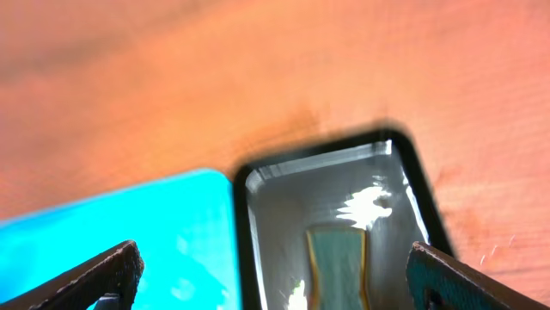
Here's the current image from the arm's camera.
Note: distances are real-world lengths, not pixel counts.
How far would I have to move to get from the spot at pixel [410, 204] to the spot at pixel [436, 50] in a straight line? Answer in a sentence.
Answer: The spot at pixel [410, 204] and the spot at pixel [436, 50] sit about 18.9 centimetres from each other.
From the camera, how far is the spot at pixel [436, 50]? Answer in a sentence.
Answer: The camera sees the spot at pixel [436, 50] at a depth of 32.5 centimetres.
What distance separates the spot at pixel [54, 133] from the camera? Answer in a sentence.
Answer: Looking through the camera, the spot at pixel [54, 133] is about 47.0 centimetres away.
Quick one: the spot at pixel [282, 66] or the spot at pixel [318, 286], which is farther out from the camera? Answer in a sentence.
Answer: In this photo, of the spot at pixel [318, 286] and the spot at pixel [282, 66], the more distant one is the spot at pixel [282, 66].
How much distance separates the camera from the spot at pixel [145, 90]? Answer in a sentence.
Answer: The spot at pixel [145, 90] appears at a camera distance of 44.2 centimetres.
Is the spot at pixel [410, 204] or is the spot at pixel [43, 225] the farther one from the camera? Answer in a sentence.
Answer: Between the spot at pixel [410, 204] and the spot at pixel [43, 225], the one lying at greater depth is the spot at pixel [43, 225].
